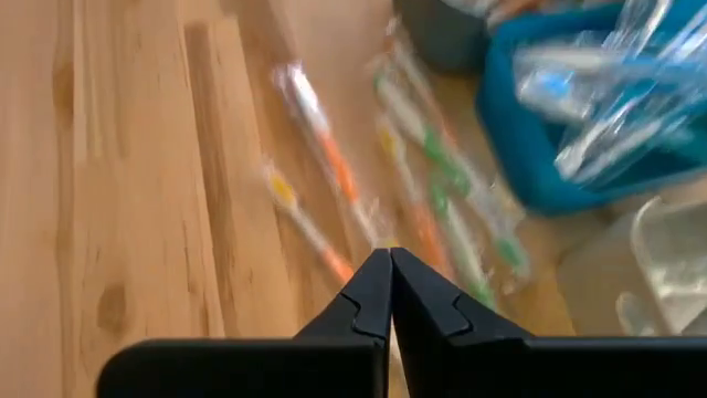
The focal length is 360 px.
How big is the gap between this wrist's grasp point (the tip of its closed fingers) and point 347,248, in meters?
0.128

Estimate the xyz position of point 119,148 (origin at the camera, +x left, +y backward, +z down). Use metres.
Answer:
(0.175, -0.258, -0.036)

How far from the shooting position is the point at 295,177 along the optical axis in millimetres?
253

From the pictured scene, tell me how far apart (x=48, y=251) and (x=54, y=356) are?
0.218 feet

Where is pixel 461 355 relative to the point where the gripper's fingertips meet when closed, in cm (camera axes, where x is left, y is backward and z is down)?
(-0.4, 5.8, 0.4)

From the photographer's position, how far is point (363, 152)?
0.861ft

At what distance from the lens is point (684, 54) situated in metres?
0.218

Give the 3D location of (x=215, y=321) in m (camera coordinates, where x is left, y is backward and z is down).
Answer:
(0.088, -0.217, 0.075)

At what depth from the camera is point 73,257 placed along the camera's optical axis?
22.8cm

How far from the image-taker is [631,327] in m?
0.176

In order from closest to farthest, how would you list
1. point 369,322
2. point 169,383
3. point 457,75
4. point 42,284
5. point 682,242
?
point 169,383, point 369,322, point 682,242, point 42,284, point 457,75

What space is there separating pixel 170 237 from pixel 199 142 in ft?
0.238

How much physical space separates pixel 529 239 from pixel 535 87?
0.330 ft

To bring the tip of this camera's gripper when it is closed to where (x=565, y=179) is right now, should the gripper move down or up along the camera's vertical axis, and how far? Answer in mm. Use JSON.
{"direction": "up", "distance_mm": 29}

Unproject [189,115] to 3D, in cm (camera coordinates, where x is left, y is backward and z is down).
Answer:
(13.0, -27.0, -6.3)

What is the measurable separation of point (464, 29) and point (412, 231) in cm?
13.8

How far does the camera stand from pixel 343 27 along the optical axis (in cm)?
30.6

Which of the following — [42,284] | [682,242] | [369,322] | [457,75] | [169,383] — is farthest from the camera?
[457,75]

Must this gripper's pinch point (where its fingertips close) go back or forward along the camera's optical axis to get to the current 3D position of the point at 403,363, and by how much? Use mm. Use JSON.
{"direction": "back", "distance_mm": 22}

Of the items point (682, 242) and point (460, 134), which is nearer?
point (682, 242)

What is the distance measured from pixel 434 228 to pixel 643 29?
0.191 meters

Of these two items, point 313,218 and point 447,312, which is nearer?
point 447,312

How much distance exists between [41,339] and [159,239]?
84 millimetres

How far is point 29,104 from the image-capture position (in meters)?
0.268

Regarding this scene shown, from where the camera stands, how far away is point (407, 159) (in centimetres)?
25.9

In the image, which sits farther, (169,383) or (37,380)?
(37,380)

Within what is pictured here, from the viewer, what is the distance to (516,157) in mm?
238
